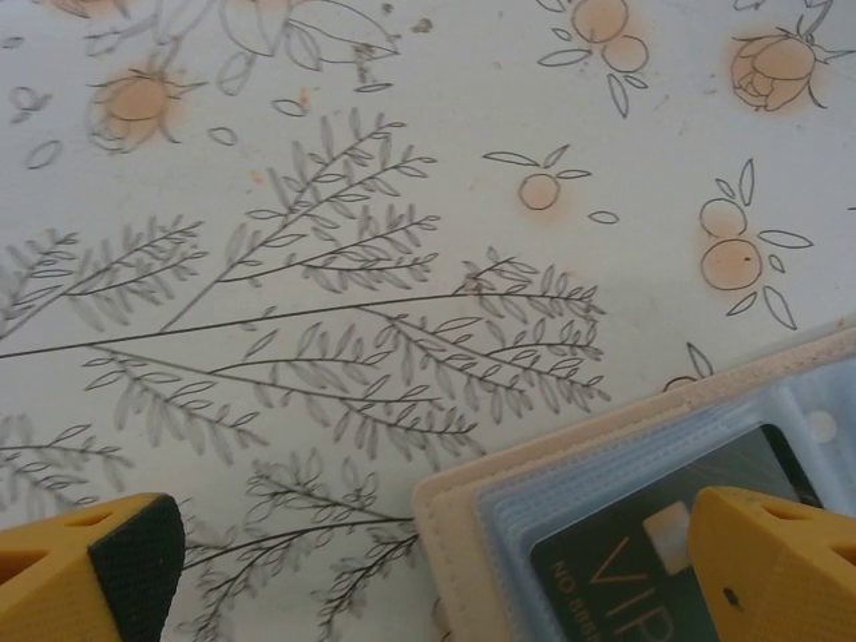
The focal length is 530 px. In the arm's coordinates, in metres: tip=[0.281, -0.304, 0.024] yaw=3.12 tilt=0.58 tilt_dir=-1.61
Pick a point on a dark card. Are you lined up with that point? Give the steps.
Dark card: at (619, 569)
Going straight down, the gripper lands at: (432, 504)
Gap right in the picture ≈ 0.034 m
Gap up in the picture ≈ -0.010 m
Picture right, in the arm's axes = (cos(yaw), sin(yaw)) = (cos(3.12), sin(3.12)) = (-1.000, 0.022)
Picture up, in the arm's axes = (-sin(yaw), cos(yaw)) = (-0.022, -1.000)
Move = gap right · picture right + gap up · picture up = 0.034 · (-1.000, 0.022) + (-0.010) · (-0.022, -1.000) = (-0.034, 0.011) m
New position = tip + move = (0.281, -0.304) + (-0.034, 0.011) = (0.247, -0.293) m
Length of the move = √((-0.034)² + 0.011²) = 0.036 m
Lined up (within 0.02 m)? 0.036 ≥ 0.02, so no
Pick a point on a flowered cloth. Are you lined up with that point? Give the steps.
Flowered cloth: at (333, 161)
Going straight down, the gripper lands at: (432, 504)
Gap right in the picture ≈ -0.020 m
Gap up in the picture ≈ 0.072 m
Picture right, in the arm's axes = (cos(yaw), sin(yaw)) = (cos(3.12), sin(3.12)) = (-1.000, 0.022)
Picture up, in the arm's axes = (-sin(yaw), cos(yaw)) = (-0.022, -1.000)
Move = gap right · picture right + gap up · picture up = -0.020 · (-1.000, 0.022) + 0.072 · (-0.022, -1.000) = (0.018, -0.072) m
New position = tip + move = (0.281, -0.304) + (0.018, -0.072) = (0.299, -0.376) m
Length of the move = √(0.018² + (-0.072)²) = 0.074 m
Lined up (within 0.02 m)? 0.074 ≥ 0.02, so no
